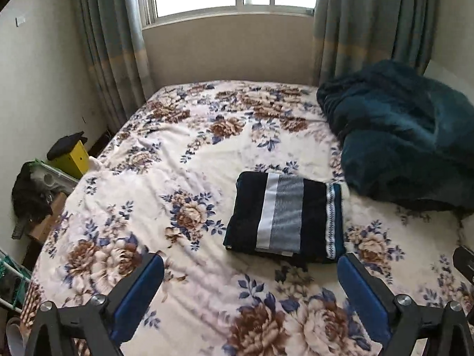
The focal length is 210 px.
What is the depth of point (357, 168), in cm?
59.5
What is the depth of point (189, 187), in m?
0.649
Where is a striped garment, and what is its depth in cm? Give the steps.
Location: (287, 215)
Endpoints: (234, 209), (341, 223)
Size in the image = sqrt((341 - 234)**2 + (223 - 209)**2) = 108 px
True size ~ 27.6 cm
Depth = focal length * true size / size in the image = 210 * 27.6 / 108 = 53.7 cm
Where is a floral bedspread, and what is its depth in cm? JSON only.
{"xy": [243, 330], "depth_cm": 38.5}
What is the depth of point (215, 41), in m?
1.236
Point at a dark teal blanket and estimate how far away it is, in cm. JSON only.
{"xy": [418, 147], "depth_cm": 47.8}
